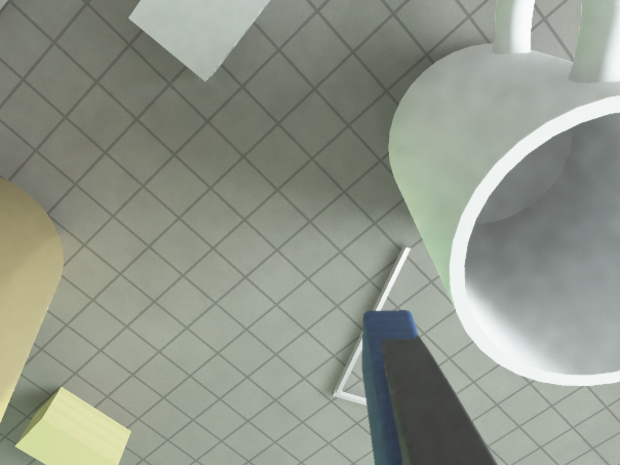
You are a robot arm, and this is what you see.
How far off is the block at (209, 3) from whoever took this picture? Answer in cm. 15.9 cm
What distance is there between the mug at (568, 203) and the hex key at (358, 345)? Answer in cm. 9.6 cm
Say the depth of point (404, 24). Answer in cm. 17.6 cm
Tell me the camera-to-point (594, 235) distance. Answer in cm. 16.3 cm
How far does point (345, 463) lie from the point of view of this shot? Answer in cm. 25.5 cm
